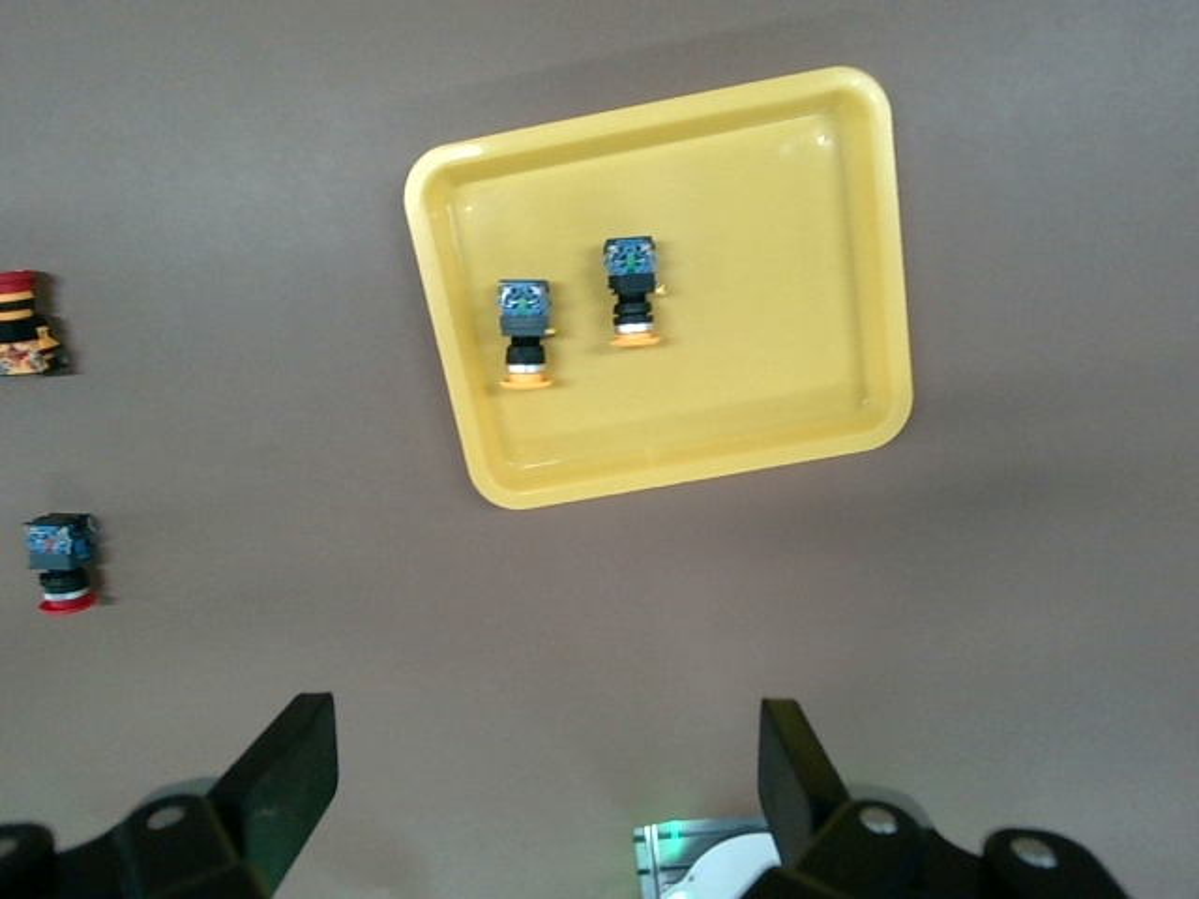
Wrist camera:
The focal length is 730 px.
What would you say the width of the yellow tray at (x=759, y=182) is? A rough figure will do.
13 inches
